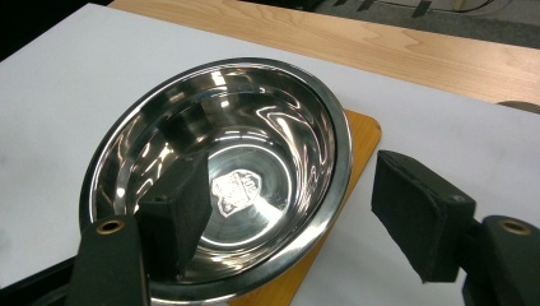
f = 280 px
Guess how far the board near x=363, y=137 is from the lens. -> approx. 17.9 centimeters
Which object lies further away from the lens, pixel x=80, y=93 or the bowl near x=217, y=172? -> pixel x=80, y=93
I'd like the distance from the camera to pixel x=438, y=61. -> approx. 23.7 centimeters
Is pixel x=350, y=42 farther from the camera than pixel x=373, y=162? -> yes
